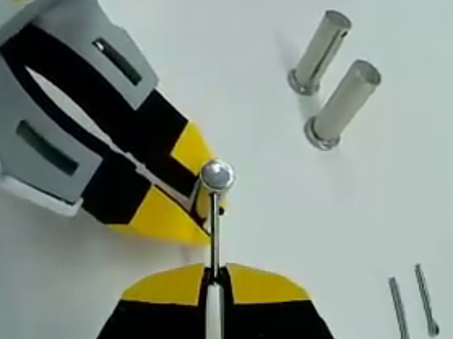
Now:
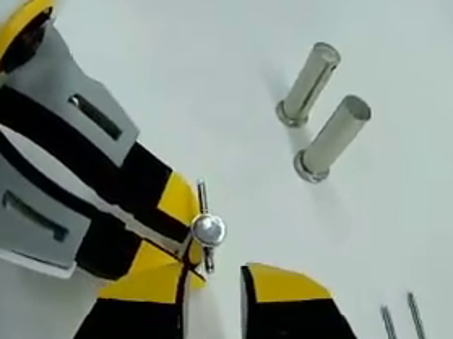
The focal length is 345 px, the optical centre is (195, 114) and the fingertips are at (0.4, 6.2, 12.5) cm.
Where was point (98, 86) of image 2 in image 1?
[121, 33]
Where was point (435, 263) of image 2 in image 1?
[445, 238]
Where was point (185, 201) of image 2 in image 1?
[198, 153]
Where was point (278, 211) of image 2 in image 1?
[288, 175]
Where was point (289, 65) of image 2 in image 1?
[301, 36]
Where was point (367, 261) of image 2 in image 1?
[375, 231]
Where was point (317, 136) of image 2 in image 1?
[327, 102]
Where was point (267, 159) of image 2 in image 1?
[277, 124]
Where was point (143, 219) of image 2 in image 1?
[154, 170]
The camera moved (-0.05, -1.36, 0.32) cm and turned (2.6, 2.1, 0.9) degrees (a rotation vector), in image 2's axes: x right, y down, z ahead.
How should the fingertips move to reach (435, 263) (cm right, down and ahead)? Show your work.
Same point in image 1: (445, 238)
Lens distortion: too large to triangulate
Depth ≈ 18.7 cm
Right of the camera ≈ 17.4 cm
Down from the camera ≈ 10.8 cm
From the fingertips = (right, down, depth) - fingertips = (17.4, 10.8, 18.7) - (0.4, 6.2, 12.5) = (17.0, 4.6, 6.2) cm
Between the fingers? no
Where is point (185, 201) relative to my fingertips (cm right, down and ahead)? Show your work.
Same point in image 1: (198, 153)
Lens distortion: small
Without the rotation = (198, 153) rotated by (-2.6, -2.1, -0.9) degrees = (186, 169)
Shift in y = 169 - 201 = -32 px
Pixels from centre = 169 - 114 = 55 px
Depth = (focal length × move down - pixels from centre × move ahead) / shift = (345 × (-1.36) - 55 × 0.32) / (-32) = (-469.2 - 17.6) / (-32) = -486.8 / (-32) = 15.2 cm
Right of the camera ≈ -0.5 cm
Down from the camera ≈ 4.0 cm
From the fingertips = (right, down, depth) - fingertips = (-0.5, 4.0, 15.2) - (0.4, 6.2, 12.5) = (-0.9, -2.2, 2.7) cm
Between the fingers? no
